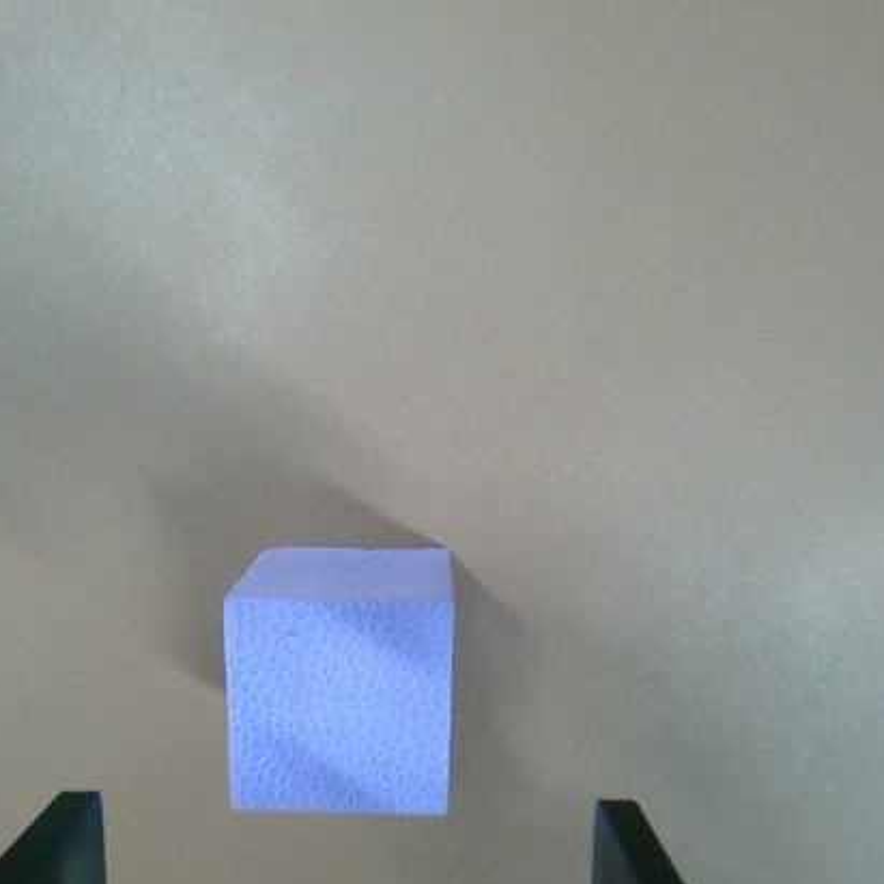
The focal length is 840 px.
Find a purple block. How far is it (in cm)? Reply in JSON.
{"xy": [340, 682], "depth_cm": 21.7}
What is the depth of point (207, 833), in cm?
29.0
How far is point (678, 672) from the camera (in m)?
0.276
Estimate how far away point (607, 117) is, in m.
0.247
